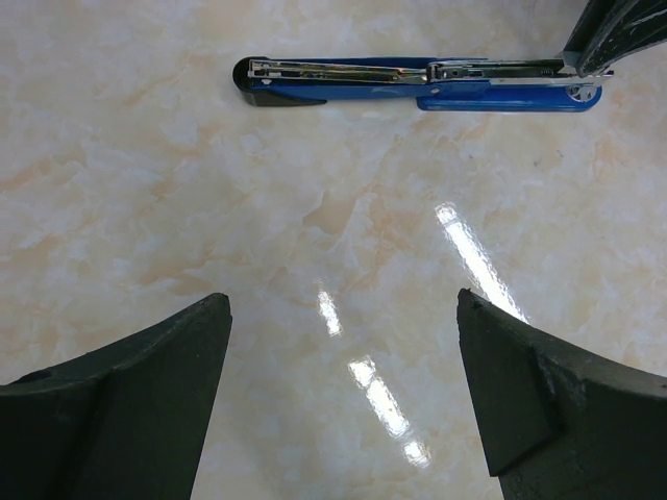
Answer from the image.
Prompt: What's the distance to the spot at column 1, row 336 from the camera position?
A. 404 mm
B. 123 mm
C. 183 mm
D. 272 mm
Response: D

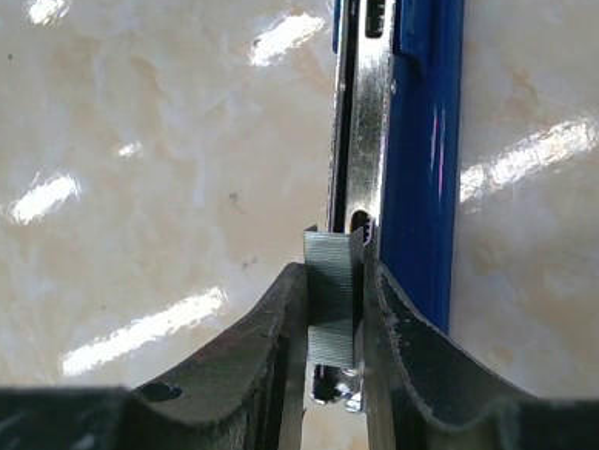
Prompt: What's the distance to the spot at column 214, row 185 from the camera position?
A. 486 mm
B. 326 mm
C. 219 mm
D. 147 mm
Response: C

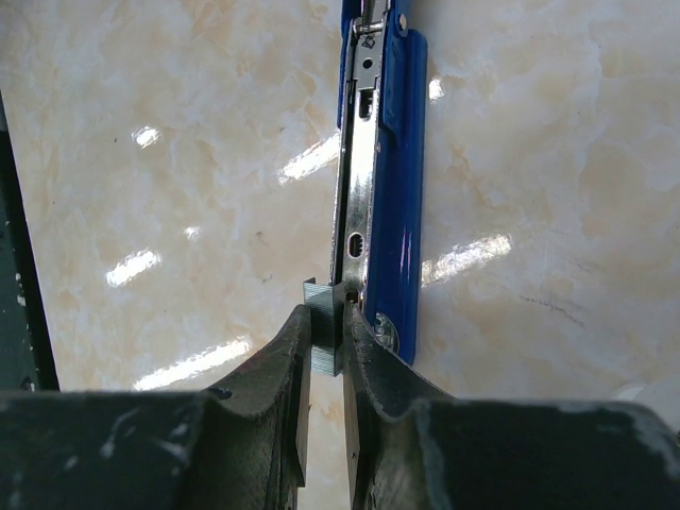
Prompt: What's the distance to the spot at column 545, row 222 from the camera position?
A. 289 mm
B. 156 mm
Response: B

